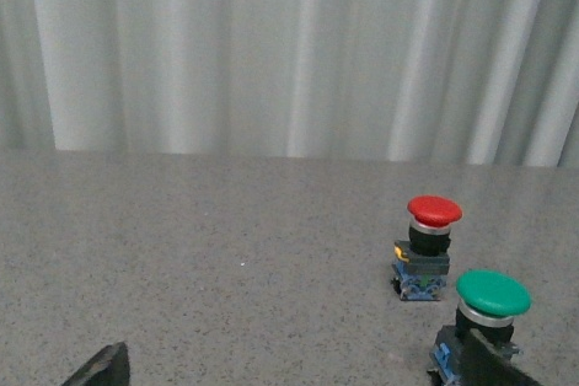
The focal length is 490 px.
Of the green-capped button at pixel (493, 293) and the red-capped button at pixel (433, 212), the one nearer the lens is the green-capped button.
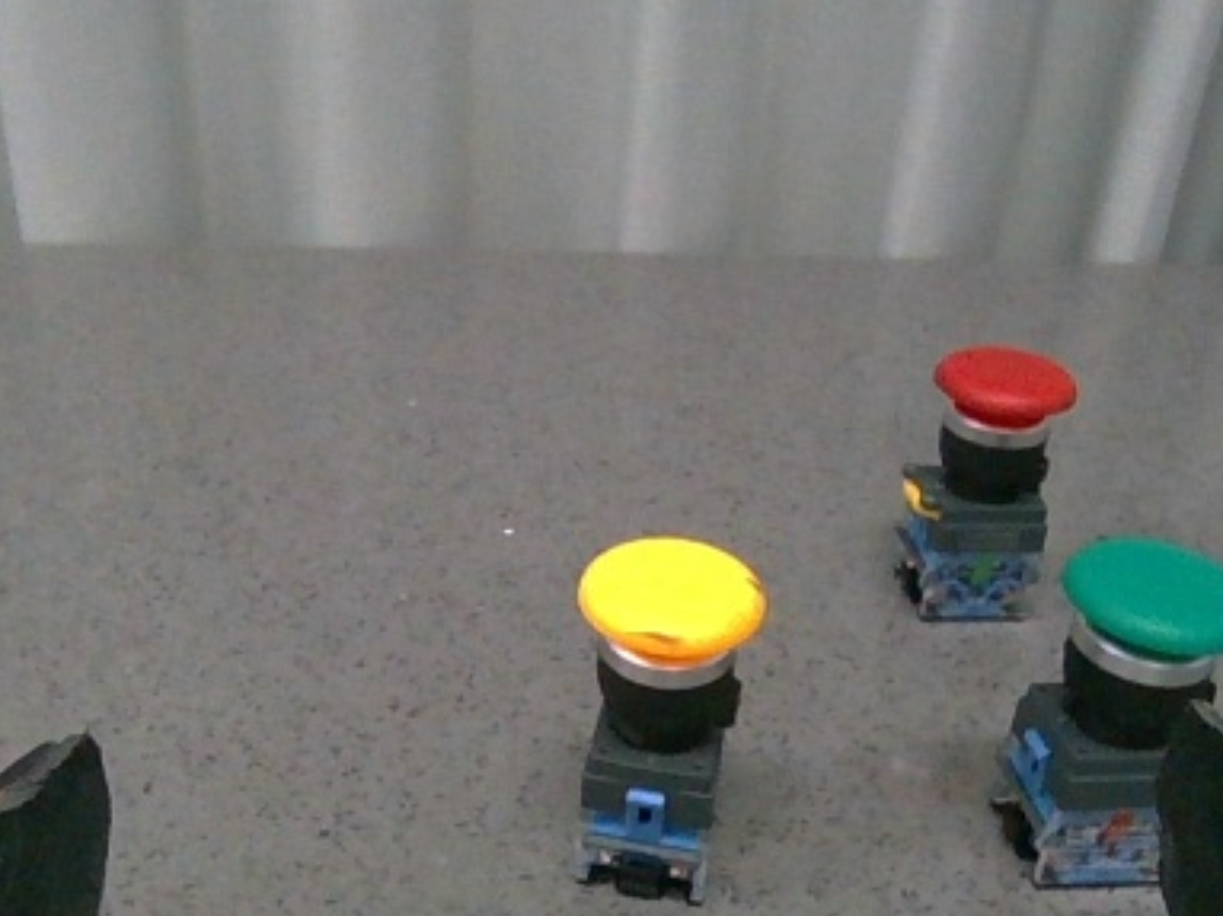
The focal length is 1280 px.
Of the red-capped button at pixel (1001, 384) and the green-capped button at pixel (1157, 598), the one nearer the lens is the green-capped button.
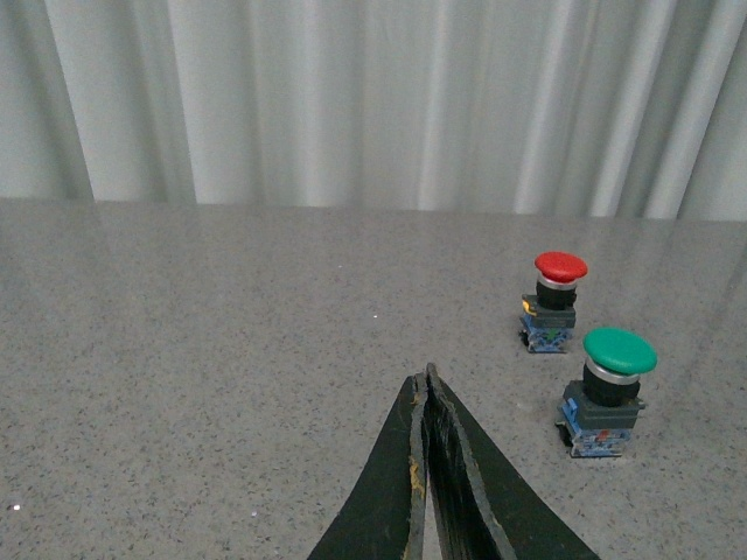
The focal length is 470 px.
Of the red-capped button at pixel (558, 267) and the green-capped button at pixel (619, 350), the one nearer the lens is the green-capped button.
